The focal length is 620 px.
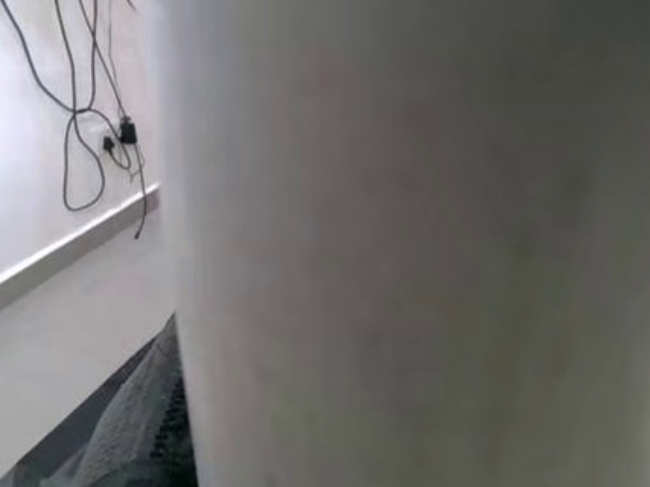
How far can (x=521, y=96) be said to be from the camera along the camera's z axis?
0.041 meters

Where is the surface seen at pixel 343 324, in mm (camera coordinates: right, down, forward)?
(2, 7, 51)

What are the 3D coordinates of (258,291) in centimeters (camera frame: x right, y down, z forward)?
(-0.6, 0.4, 5.2)

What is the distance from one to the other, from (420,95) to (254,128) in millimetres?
13

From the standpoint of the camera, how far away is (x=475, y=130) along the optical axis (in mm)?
42

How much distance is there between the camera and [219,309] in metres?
0.055

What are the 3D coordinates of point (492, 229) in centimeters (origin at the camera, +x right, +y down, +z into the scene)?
(1.2, -0.1, 4.5)

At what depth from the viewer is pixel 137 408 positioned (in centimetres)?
7.1

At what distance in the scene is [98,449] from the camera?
6.9 cm

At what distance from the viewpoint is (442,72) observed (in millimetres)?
41

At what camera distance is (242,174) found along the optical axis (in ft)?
0.157

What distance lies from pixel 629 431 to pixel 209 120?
0.045 m

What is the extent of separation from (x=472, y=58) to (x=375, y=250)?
0.62 inches

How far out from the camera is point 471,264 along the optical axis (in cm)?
4.6

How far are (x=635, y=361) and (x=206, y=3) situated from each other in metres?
0.044

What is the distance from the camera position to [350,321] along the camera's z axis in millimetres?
51

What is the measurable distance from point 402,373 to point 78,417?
0.661 ft

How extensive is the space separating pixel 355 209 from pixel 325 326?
0.011 metres
